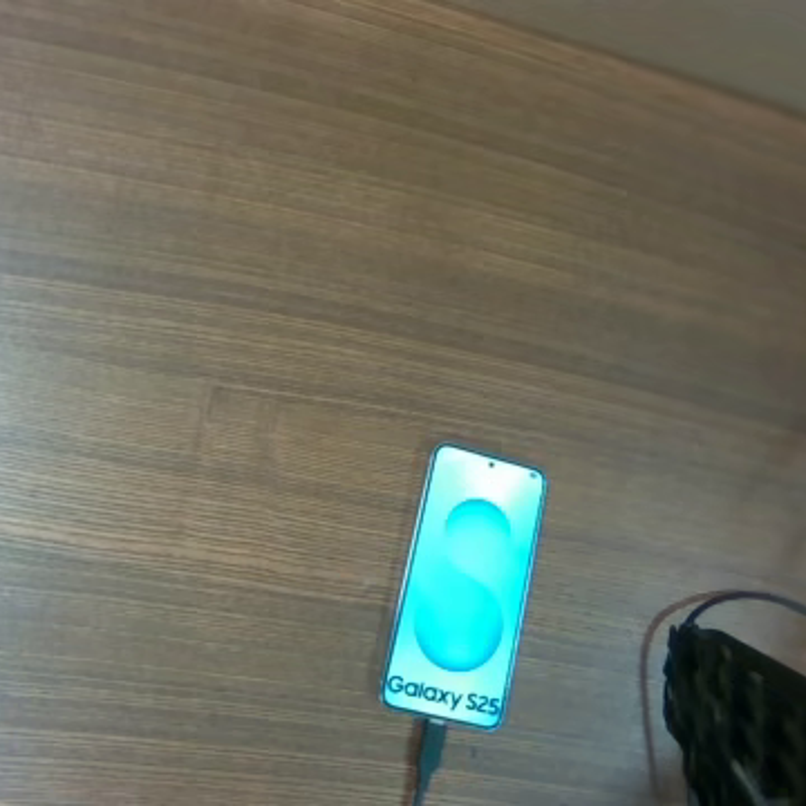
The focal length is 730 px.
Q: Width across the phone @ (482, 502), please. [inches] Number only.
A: 2.7
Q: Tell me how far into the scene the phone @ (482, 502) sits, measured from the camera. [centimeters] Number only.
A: 41.4
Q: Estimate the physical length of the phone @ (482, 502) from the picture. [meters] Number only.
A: 0.144
